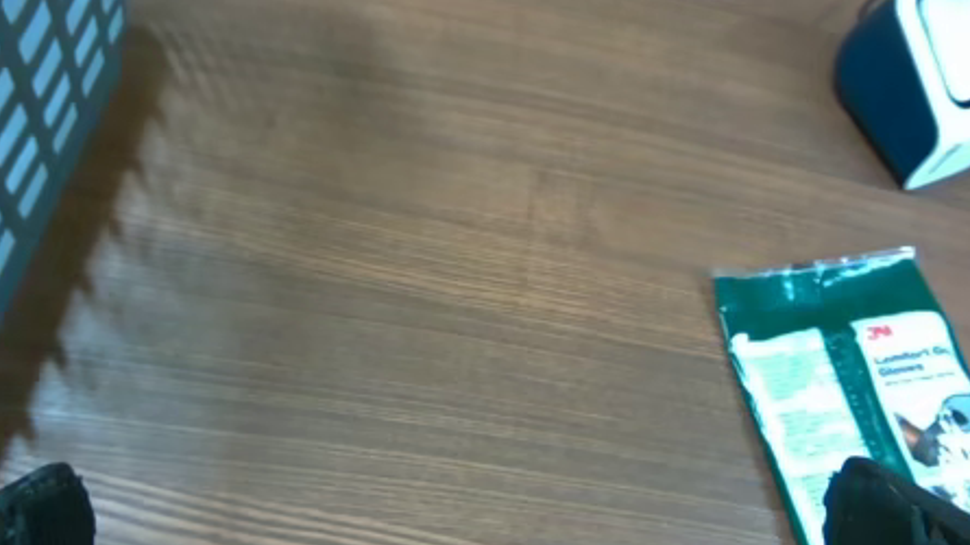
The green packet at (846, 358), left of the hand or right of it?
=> Right
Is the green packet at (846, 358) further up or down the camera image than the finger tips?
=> Up
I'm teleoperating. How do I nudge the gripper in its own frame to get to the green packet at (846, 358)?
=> Right 0.221 m, then down 0.158 m, then forward 0.263 m
